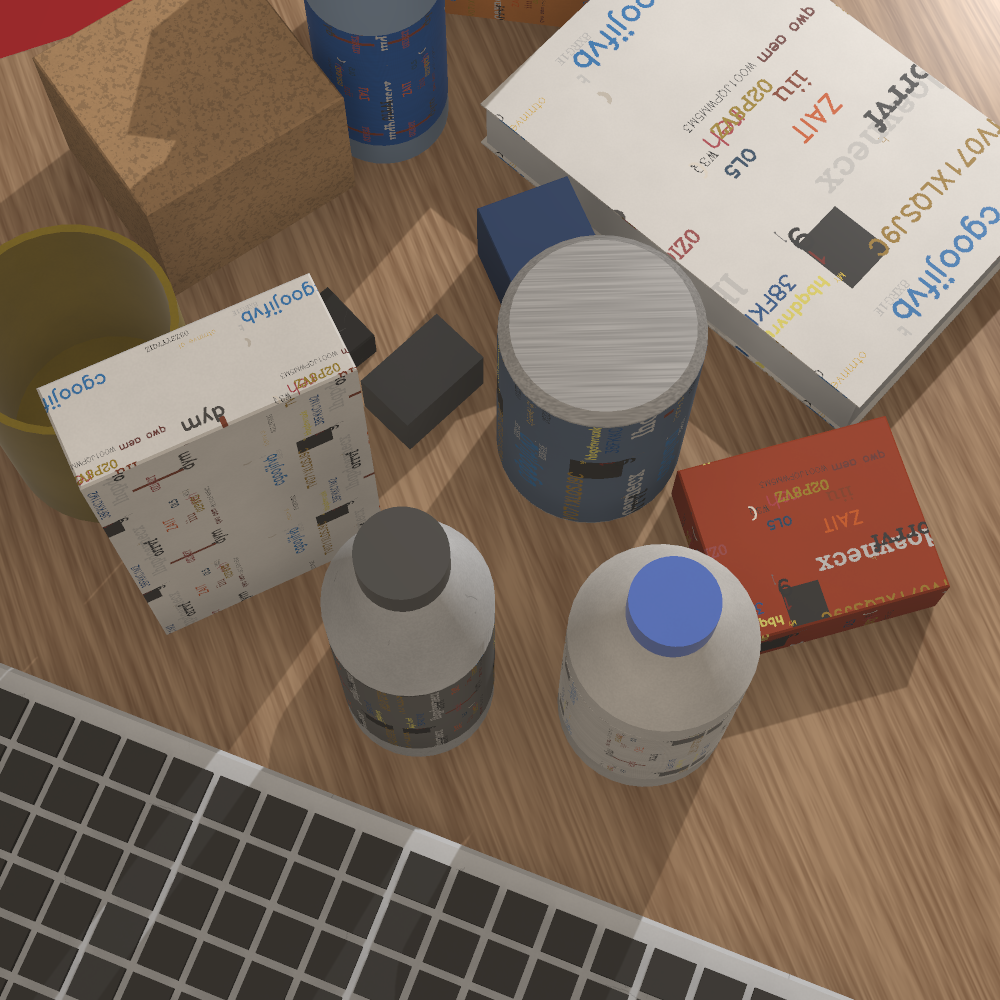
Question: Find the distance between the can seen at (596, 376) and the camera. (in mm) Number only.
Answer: 653

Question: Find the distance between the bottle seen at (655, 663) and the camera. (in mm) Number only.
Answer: 611

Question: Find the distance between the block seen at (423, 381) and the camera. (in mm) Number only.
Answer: 743

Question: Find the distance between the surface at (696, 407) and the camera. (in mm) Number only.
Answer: 768

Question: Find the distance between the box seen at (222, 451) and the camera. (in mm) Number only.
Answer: 602

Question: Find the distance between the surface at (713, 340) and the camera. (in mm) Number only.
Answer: 778

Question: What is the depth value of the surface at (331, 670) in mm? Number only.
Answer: 730

